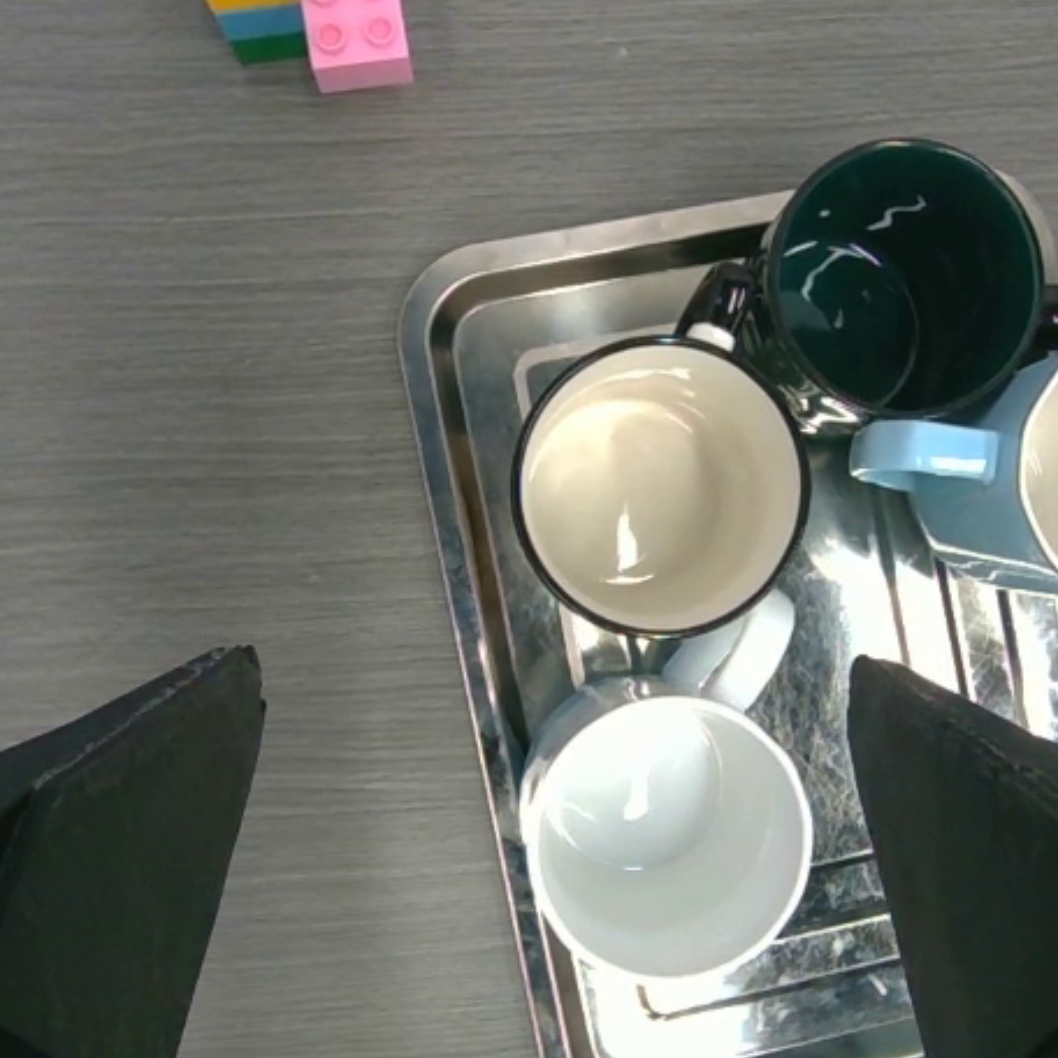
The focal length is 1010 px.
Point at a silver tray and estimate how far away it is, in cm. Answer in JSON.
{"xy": [796, 1028], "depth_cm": 39.7}
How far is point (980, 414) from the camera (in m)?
0.316
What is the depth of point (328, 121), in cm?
38.2
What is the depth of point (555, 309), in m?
0.388
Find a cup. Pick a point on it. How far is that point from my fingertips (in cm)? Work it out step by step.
Where the fingertips would meet: at (550, 669), depth ≈ 14.9 cm
Cup: at (667, 822), depth ≈ 38.0 cm
Forward = object depth - fingertip depth = 38.0 - 14.9 = 23.1 cm
Right of the fingertips ≈ 4.0 cm
Down from the fingertips ≈ 8.6 cm
Distance = √(forward² + right² + down²) = √(23.1² + 4.0² + 8.6²) = 25.0 cm
